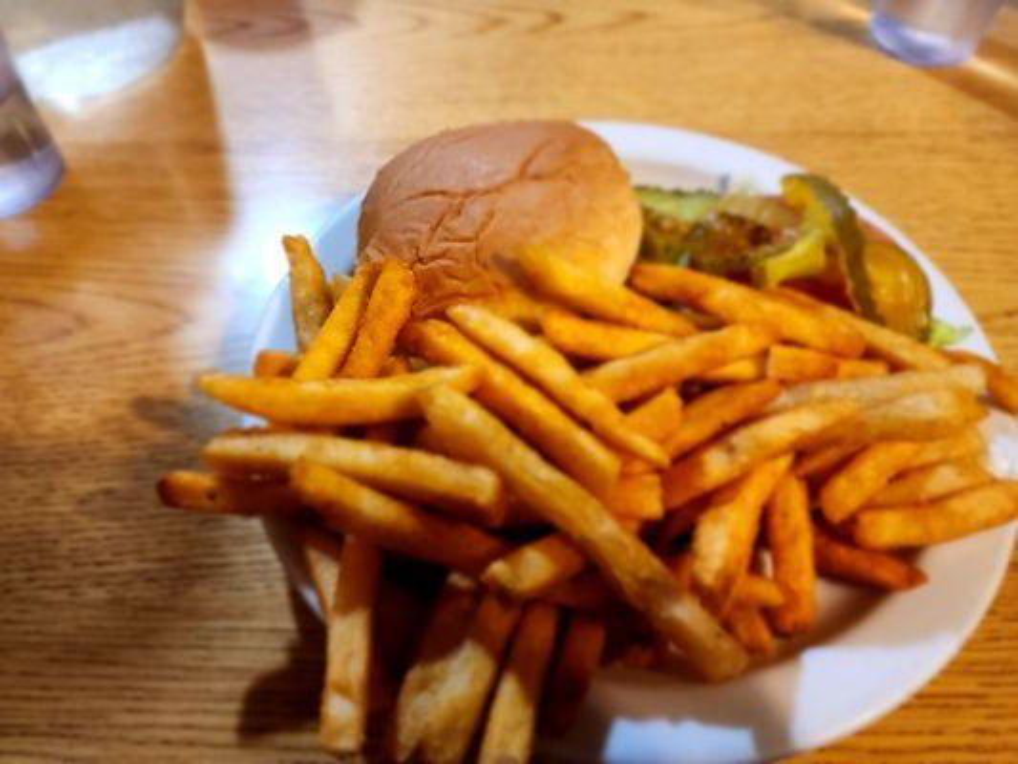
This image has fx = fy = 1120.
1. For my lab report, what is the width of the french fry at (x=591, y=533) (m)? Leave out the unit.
0.012
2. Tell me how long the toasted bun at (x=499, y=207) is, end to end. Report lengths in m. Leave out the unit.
0.102
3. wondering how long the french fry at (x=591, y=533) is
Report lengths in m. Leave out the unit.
0.117
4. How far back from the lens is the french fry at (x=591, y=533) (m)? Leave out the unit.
0.315
